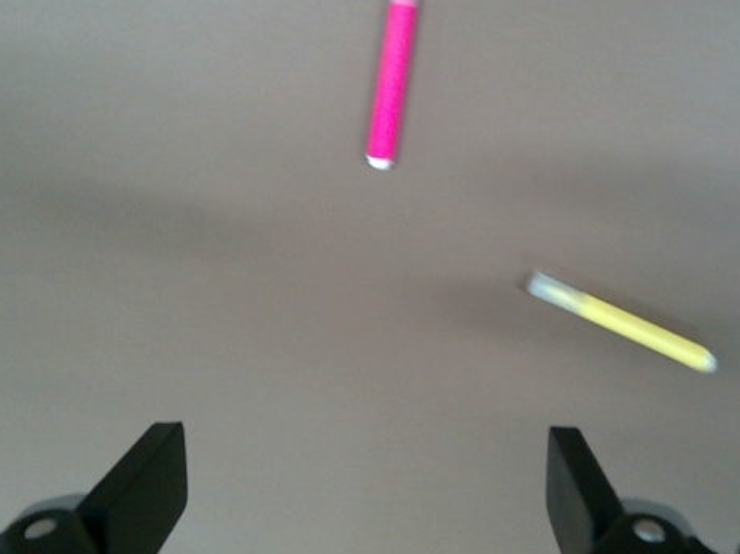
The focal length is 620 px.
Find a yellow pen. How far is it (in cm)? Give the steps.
Position in the image: (626, 323)
Edge pixels: (527, 280), (716, 365)
Size in pixels = sqrt((716 - 527)**2 + (365 - 280)**2) = 207 px
Real size ~ 14.0 cm
Distance from the camera = focal length * real size / size in pixels = 620 * 14.0 / 207 = 41.9 cm
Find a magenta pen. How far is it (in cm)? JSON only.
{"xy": [397, 56], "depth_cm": 36.6}
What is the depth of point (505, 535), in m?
0.467
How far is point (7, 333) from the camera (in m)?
0.444
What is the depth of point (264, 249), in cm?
41.3
